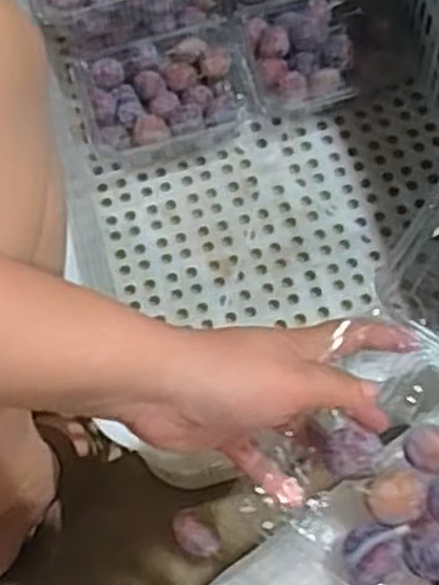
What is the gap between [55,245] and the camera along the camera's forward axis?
425 millimetres

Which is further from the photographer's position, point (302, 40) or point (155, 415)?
point (302, 40)

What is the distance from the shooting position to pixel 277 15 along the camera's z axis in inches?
35.38

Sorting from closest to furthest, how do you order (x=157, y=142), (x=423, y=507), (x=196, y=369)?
(x=196, y=369), (x=423, y=507), (x=157, y=142)

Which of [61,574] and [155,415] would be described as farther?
[61,574]

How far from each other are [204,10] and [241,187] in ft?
0.641

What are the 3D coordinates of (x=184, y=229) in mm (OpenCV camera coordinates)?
(-37, -67, 877)

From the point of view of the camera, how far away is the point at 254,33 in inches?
34.89

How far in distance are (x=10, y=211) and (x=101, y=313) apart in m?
0.068

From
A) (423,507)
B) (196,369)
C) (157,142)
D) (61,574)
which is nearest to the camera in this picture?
(196,369)

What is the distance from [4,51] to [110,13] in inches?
19.52

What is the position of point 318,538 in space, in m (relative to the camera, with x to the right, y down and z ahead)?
(0.054, 0.135, 0.460)

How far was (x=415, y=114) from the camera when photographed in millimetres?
883

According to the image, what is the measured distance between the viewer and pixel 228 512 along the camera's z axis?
777mm

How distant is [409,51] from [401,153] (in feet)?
0.344

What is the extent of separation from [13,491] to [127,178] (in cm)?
38.7

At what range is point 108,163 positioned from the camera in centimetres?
88.9

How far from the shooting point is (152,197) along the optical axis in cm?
89.2

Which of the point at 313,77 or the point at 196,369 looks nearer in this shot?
the point at 196,369

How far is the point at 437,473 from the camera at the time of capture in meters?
0.447

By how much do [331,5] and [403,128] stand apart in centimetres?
15.9

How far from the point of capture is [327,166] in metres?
0.891

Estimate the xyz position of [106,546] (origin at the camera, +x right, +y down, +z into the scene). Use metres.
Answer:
(-0.104, 0.235, 0.776)
